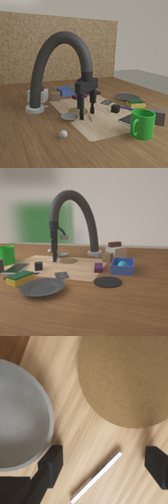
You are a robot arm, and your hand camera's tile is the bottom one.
Q: Quick one: depth of the coaster @ (138,365) (mm)? Reply in plain English.
A: Roughly 102 mm from the viewpoint.
Q: Quick one: depth of the spot at pixel (156,499) (mm)? Reply in plain English.
A: Roughly 131 mm from the viewpoint.
Q: Quick one: depth of the spot at pixel (124,500) (mm)? Reply in plain English.
A: Roughly 131 mm from the viewpoint.
Q: Quick one: depth of the spot at pixel (111,418) (mm)? Reply in plain English.
A: Roughly 111 mm from the viewpoint.
Q: Quick one: depth of the spot at pixel (21,371) (mm)? Reply in plain English.
A: Roughly 91 mm from the viewpoint.
Q: Quick one: depth of the spot at pixel (135,478) (mm)? Reply in plain English.
A: Roughly 127 mm from the viewpoint.
Q: How far away does the spot at pixel (137,351) sit from the point where this was shot (mm)? Reply in plain English.
A: Looks like 100 mm.
